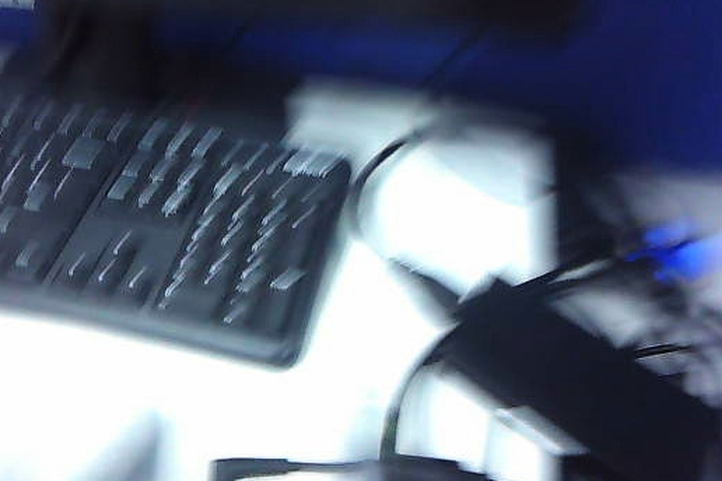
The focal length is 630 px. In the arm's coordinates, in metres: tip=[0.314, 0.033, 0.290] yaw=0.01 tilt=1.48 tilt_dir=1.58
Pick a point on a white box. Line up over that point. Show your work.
White box: pixel (465, 206)
Spot straight below the gripper: below the image
Gap right in the image: about 0.097 m
Gap up in the image: about 0.274 m
Image right, in the arm's axes = (cos(yaw), sin(yaw)) = (cos(0.01), sin(0.01)) = (1.000, 0.010)
Image up, in the arm's axes = (-sin(yaw), cos(yaw)) = (-0.010, 1.000)
Move = gap right * image right + gap up * image up = 0.097 * (1.000, 0.010) + 0.274 * (-0.010, 1.000) = (0.094, 0.275) m
Goal = tip + move = (0.314, 0.033) + (0.094, 0.275) = (0.408, 0.308) m
Length of the move = sqrt(0.094^2 + 0.275^2) = 0.291 m
Lined up already (within 0.02 m)? 0.291 >= 0.02, so no
